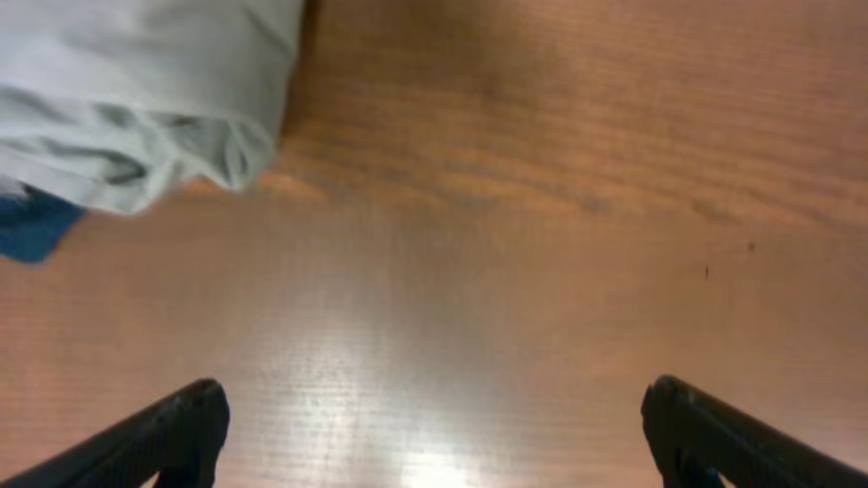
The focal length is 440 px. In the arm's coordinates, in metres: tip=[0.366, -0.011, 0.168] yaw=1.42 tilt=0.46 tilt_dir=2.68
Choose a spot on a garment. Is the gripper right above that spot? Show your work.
Garment: at (143, 80)
Spot straight below the gripper: (390, 294)
Gap right in the picture: about -0.098 m
Gap up in the picture: about 0.092 m
Picture right, in the arm's axes = (cos(yaw), sin(yaw)) = (cos(1.42), sin(1.42)) = (0.150, 0.989)
Picture up, in the arm's axes = (-sin(yaw), cos(yaw)) = (-0.989, 0.150)
Move = gap right * picture right + gap up * picture up = -0.098 * (0.150, 0.989) + 0.092 * (-0.989, 0.150) = (-0.106, -0.083) m
Goal = tip + move = (0.366, -0.011) + (-0.106, -0.083) = (0.260, -0.094) m
Distance to move = sqrt((-0.106)^2 + (-0.083)^2) = 0.135 m
Lined up (within 0.02 m)? 0.135 >= 0.02, so no
